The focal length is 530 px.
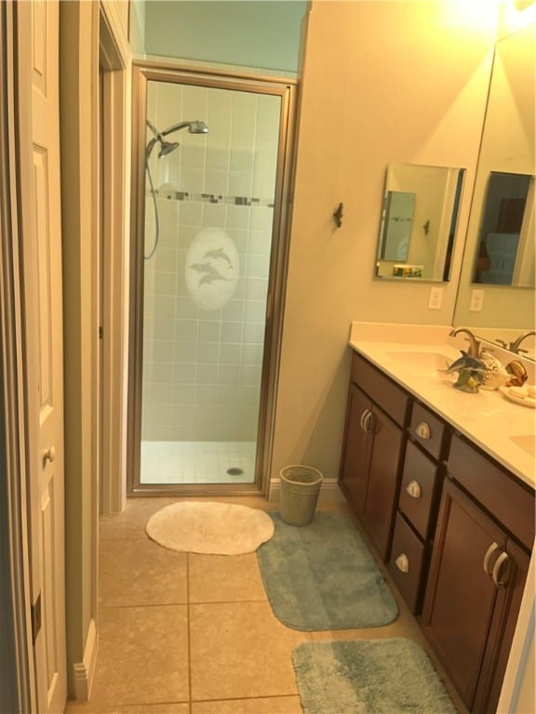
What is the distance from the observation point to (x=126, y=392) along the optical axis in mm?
2568

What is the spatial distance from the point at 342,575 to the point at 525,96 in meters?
2.20

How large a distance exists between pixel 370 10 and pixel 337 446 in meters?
2.09

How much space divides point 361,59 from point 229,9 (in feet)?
3.57

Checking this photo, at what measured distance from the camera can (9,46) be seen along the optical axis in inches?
23.6

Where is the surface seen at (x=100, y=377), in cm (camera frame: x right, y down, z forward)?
(-77, 10, 242)

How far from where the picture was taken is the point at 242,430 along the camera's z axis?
317cm

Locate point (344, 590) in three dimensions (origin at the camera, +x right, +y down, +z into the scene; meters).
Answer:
(0.31, 0.96, 2.16)

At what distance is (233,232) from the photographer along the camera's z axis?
2.96 meters

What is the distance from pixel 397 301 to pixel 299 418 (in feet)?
2.59

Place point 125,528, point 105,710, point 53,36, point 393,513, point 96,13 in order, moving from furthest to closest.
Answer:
point 125,528
point 393,513
point 105,710
point 96,13
point 53,36

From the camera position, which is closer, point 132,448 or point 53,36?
point 53,36

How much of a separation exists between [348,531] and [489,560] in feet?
4.10

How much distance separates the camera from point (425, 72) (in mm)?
2455

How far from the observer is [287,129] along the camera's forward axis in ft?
8.37

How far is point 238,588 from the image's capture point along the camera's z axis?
214 cm

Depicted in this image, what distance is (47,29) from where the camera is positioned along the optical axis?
1084 mm

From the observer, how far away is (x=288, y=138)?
2549 millimetres

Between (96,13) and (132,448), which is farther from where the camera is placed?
(132,448)

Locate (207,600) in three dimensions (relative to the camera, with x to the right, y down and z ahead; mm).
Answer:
(-239, 955, 2072)

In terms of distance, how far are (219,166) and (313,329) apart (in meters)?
1.05

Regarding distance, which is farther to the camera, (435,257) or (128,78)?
(435,257)

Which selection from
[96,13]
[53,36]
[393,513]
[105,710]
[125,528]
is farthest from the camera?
[125,528]
